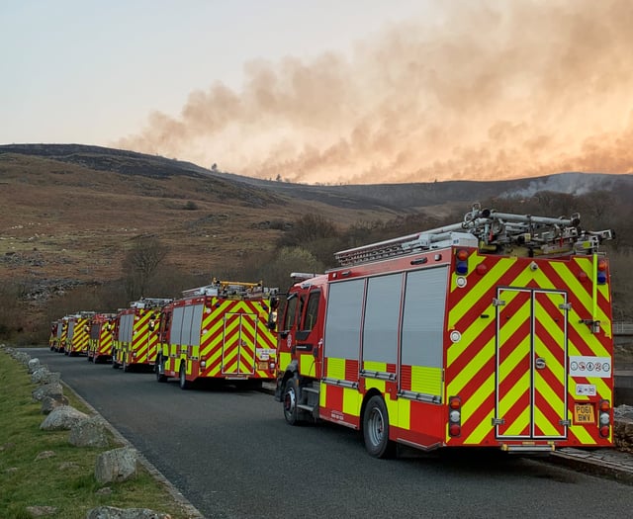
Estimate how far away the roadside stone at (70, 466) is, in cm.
925.8
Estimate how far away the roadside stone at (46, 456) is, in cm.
1015.6
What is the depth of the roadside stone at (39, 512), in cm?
734.6
